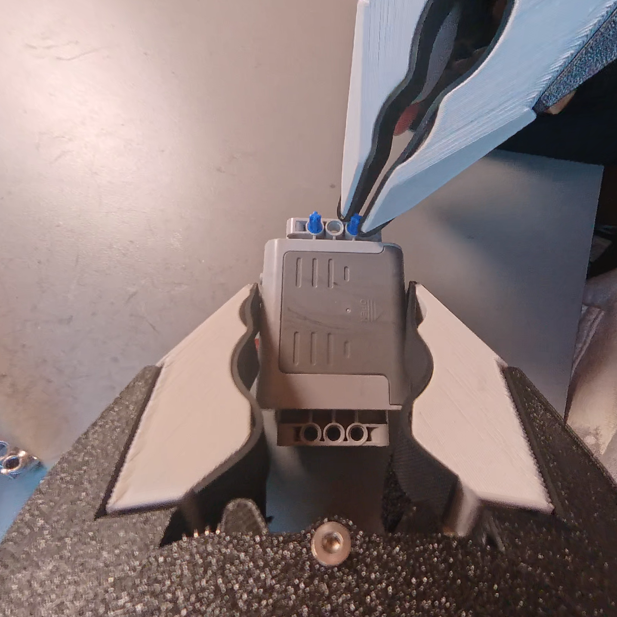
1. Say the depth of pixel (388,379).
0.120m
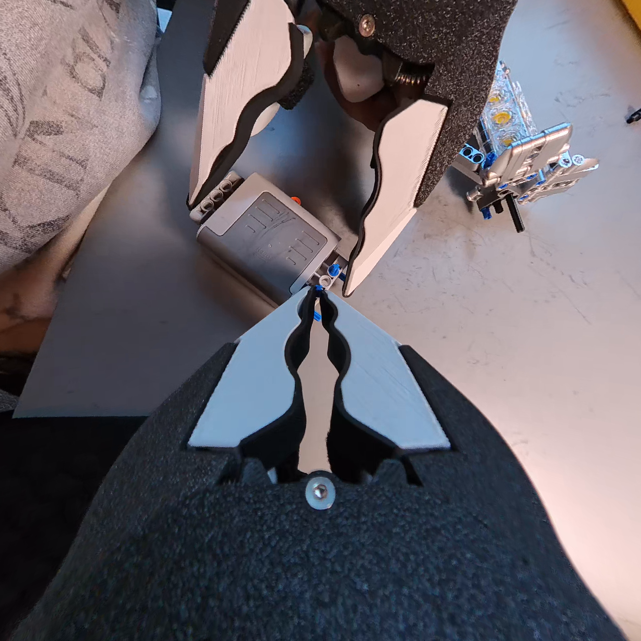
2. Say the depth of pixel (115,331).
0.165m
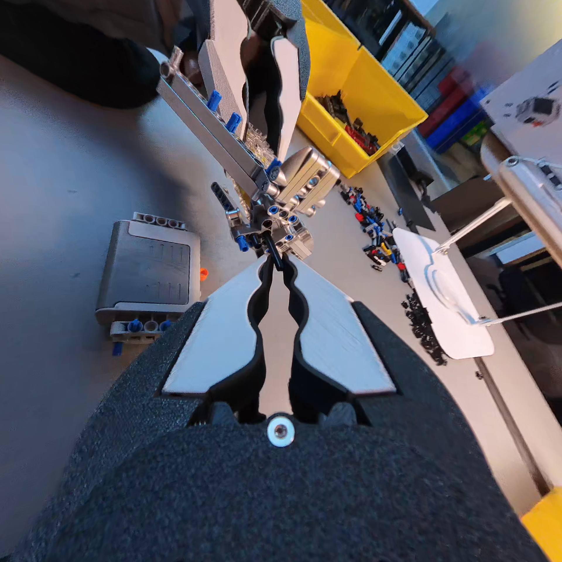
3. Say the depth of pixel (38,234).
0.157m
